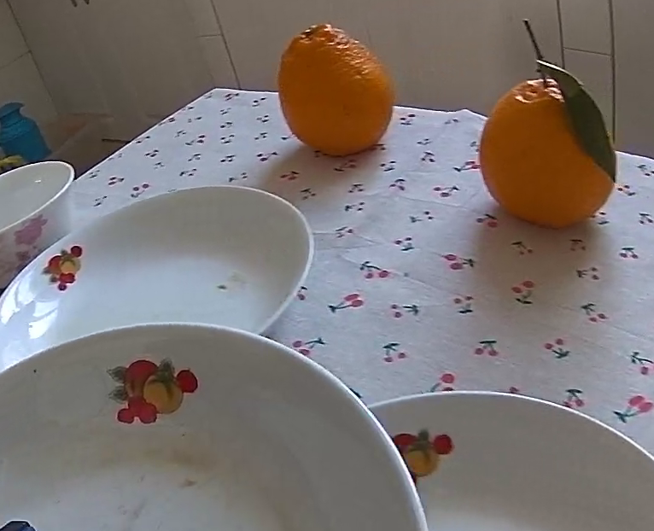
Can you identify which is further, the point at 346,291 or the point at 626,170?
the point at 626,170

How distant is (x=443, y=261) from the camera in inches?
13.56

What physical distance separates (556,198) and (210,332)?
9.20 inches

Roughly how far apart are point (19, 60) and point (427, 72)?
1.346 meters

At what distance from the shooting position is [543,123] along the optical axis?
0.316 meters

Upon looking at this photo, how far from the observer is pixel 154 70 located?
1573mm

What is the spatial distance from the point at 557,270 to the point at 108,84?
5.460 feet

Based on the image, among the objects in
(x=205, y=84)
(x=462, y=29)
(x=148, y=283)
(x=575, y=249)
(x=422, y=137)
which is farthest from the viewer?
(x=205, y=84)

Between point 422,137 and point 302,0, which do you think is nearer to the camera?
point 422,137

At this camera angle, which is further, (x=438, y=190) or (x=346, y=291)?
(x=438, y=190)

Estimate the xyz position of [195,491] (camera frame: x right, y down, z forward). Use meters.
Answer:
(-0.034, 0.059, 0.157)

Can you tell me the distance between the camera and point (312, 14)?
1198 mm

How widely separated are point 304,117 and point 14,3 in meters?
1.716

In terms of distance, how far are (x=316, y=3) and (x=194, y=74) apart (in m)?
0.446

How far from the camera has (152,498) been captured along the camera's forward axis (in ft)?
0.519

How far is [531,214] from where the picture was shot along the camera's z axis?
348 mm

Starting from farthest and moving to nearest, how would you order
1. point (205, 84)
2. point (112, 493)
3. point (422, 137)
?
point (205, 84) → point (422, 137) → point (112, 493)

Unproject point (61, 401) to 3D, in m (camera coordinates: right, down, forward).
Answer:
(-0.077, 0.039, 0.172)

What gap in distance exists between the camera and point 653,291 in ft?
0.992

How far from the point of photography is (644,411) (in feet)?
0.797

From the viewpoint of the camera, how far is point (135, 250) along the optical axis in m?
0.388

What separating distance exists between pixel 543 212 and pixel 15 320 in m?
0.301

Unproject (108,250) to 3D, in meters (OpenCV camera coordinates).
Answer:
(-0.136, -0.012, 0.385)
